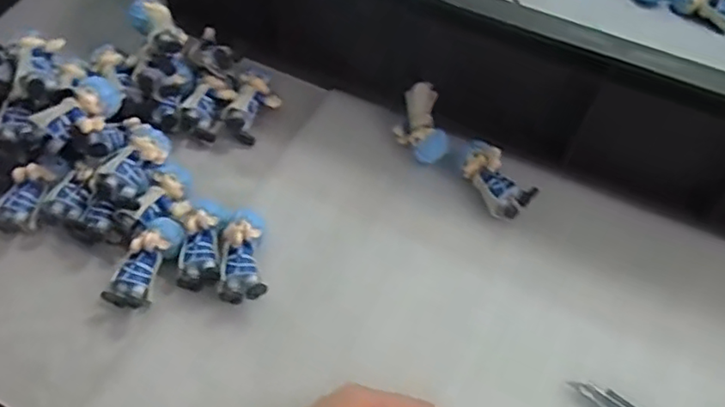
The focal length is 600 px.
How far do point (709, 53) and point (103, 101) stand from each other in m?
0.499

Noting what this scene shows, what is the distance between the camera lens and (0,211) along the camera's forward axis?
39.5 centimetres

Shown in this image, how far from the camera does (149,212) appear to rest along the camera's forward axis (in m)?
0.394

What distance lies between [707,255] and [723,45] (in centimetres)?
23.2

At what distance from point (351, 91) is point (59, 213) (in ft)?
0.783

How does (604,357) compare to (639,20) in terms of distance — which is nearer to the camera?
(604,357)

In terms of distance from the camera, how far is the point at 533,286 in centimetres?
39.3

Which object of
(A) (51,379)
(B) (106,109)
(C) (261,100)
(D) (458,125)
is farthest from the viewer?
(D) (458,125)

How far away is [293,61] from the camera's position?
1.577 feet

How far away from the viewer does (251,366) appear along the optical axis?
36.2cm

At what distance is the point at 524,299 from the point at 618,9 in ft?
1.060

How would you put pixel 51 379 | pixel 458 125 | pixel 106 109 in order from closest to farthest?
pixel 51 379
pixel 106 109
pixel 458 125

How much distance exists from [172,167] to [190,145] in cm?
4.9

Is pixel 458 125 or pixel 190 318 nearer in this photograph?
pixel 190 318

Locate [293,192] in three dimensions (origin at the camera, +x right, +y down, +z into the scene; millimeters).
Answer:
(-49, -8, 422)

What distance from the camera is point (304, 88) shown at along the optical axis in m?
0.490

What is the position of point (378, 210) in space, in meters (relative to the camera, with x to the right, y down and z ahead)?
(0.011, 0.005, 0.419)

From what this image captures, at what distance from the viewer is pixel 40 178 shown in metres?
0.403

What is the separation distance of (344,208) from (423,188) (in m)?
0.060

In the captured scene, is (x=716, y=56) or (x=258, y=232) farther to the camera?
(x=716, y=56)

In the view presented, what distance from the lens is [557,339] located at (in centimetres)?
37.3

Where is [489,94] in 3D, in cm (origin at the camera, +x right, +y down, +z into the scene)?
(10.7, -9.1, 50.2)

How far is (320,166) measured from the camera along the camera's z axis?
44.1 centimetres
